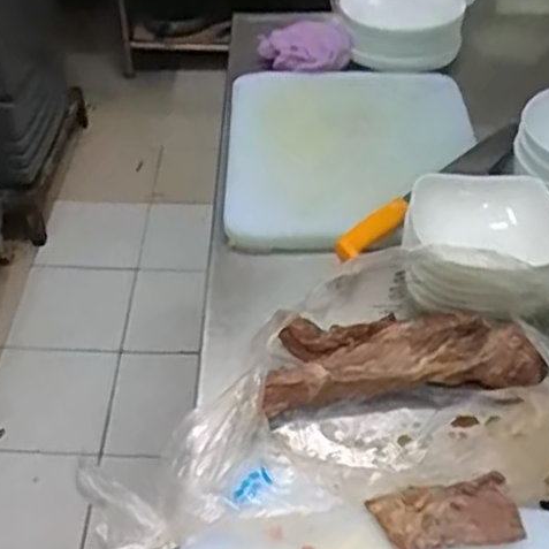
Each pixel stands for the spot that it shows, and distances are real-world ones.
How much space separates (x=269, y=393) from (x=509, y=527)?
23.7cm

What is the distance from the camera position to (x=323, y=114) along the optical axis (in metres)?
1.134

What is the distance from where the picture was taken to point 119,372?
1.807 meters

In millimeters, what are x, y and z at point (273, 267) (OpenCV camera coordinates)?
(-2, -8, 905)

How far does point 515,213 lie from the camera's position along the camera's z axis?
823 mm

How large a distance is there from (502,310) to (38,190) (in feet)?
5.643

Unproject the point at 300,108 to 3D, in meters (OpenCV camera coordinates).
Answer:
(0.039, -0.249, 1.147)

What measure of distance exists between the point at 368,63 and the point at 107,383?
0.988 metres

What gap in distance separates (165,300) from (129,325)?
119mm

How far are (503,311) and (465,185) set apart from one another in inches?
5.81

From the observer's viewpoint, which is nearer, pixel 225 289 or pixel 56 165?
pixel 225 289

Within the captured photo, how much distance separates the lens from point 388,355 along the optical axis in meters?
0.766

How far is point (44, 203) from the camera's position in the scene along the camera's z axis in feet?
7.391

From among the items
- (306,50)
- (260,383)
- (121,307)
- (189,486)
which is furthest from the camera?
(121,307)

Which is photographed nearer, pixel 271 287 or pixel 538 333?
pixel 538 333

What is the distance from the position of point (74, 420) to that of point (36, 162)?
78.6 centimetres

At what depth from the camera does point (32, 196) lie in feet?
7.176

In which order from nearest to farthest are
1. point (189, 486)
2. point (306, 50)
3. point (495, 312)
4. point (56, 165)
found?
point (189, 486) → point (495, 312) → point (306, 50) → point (56, 165)

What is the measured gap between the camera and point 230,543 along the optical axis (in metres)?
0.630

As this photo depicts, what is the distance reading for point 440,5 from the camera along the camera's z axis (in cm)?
126.7

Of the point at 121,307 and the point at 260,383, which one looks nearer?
the point at 260,383

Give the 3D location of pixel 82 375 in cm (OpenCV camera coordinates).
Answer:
(-45.9, 24.2, 180.5)

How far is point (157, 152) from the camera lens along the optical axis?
8.588 feet
